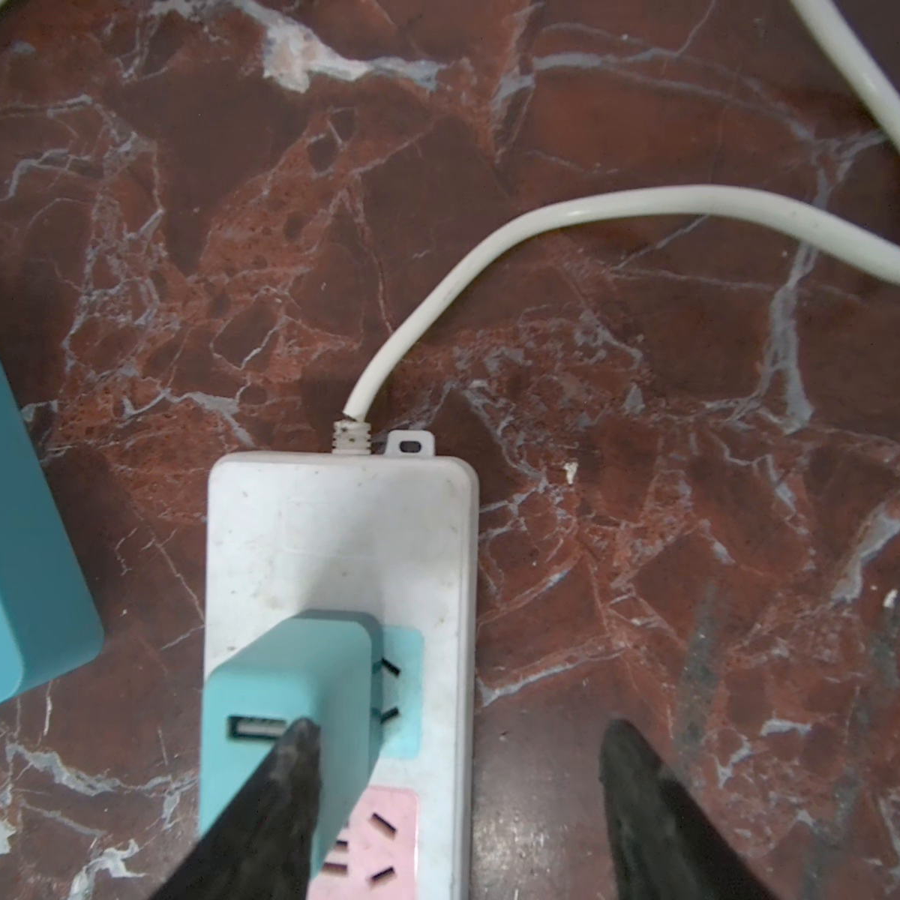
In the tool frame, the teal plug at pixel (290, 685) is offset from the fingertips by 3 cm to the left, 0 cm up and 1 cm forward.
The left/right displacement of the long white power strip at pixel (346, 529) relative to the tool tip is 3 cm to the left.
In the gripper's forward direction, the gap from the tips to the long white power strip at pixel (346, 529) measures 6 cm.
